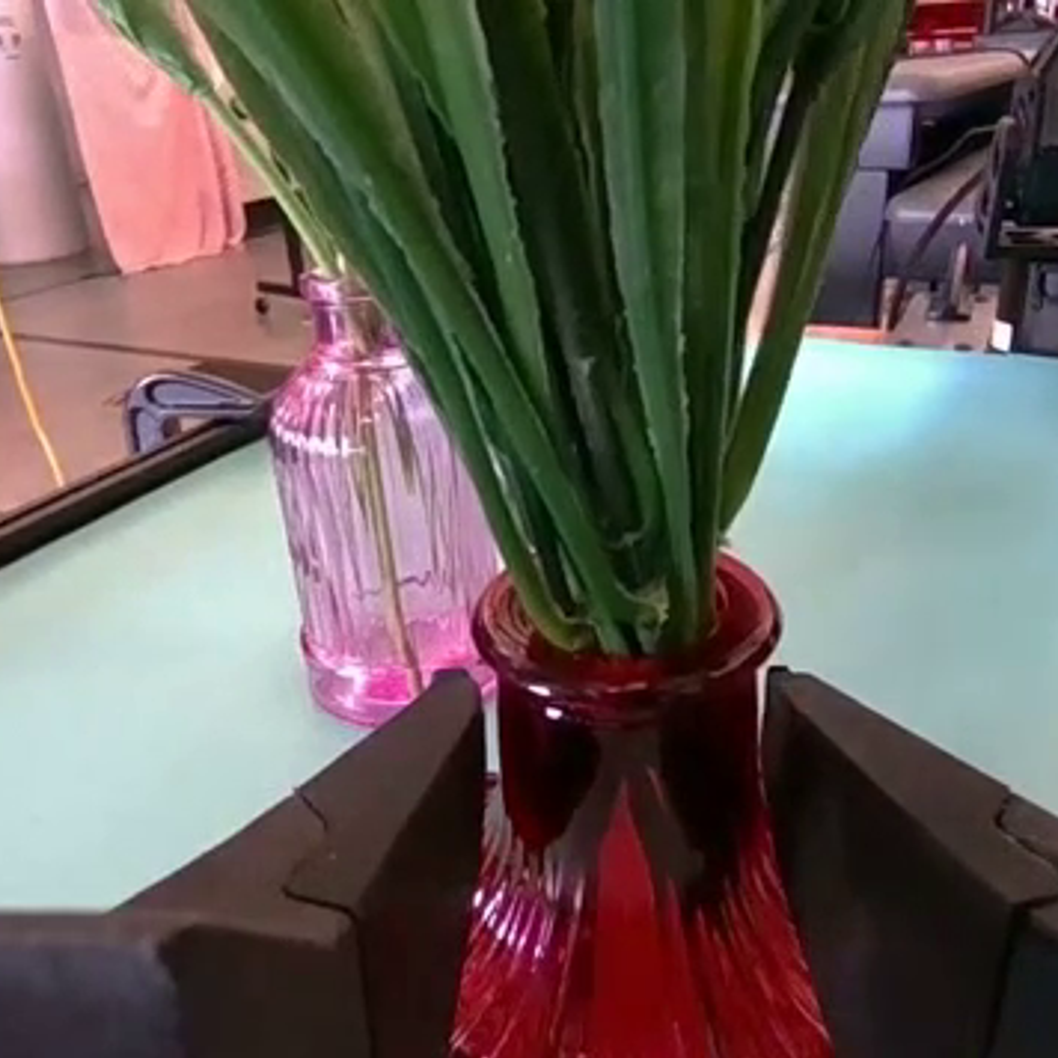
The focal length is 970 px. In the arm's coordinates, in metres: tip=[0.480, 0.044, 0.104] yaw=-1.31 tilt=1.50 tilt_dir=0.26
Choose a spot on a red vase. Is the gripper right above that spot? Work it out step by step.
Red vase: pixel (634, 955)
Going straight down, the gripper lands: below the picture
Offset right in the picture ~ -0.001 m
Offset up in the picture ~ -0.023 m, after correcting for the viewing angle (in raw pixels, the point is above the landing spot)
Picture right, in the arm's axes = (cos(yaw), sin(yaw)) = (cos(-1.31), sin(-1.31)) = (0.258, -0.966)
Picture up, in the arm's axes = (-sin(yaw), cos(yaw)) = (0.966, 0.258)
Move = offset right * picture right + offset up * picture up = -0.001 * (0.258, -0.966) + (-0.023) * (0.966, 0.258) = (-0.022, -0.005) m
Goal = tip + move = (0.480, 0.044) + (-0.022, -0.005) = (0.458, 0.039) m
Distance to move = sqrt((-0.022)**2 + (-0.005)**2) = 0.023 m
Lined up (within 0.02 m)? 0.023 >= 0.02, so no
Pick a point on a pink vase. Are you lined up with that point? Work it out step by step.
Pink vase: pixel (390, 545)
Going straight down, the gripper lands: below the picture
Offset right in the picture ~ -0.050 m
Offset up in the picture ~ 0.144 m
Picture right, in the arm's axes = (cos(yaw), sin(yaw)) = (cos(-1.31), sin(-1.31)) = (0.258, -0.966)
Picture up, in the arm's axes = (-sin(yaw), cos(yaw)) = (0.966, 0.258)
Move = offset right * picture right + offset up * picture up = -0.050 * (0.258, -0.966) + 0.144 * (0.966, 0.258) = (0.126, 0.085) m
Goal = tip + move = (0.480, 0.044) + (0.126, 0.085) = (0.606, 0.129) m
Distance to move = sqrt(0.126**2 + 0.085**2) = 0.152 m
Lined up (within 0.02 m)? 0.152 >= 0.02, so no
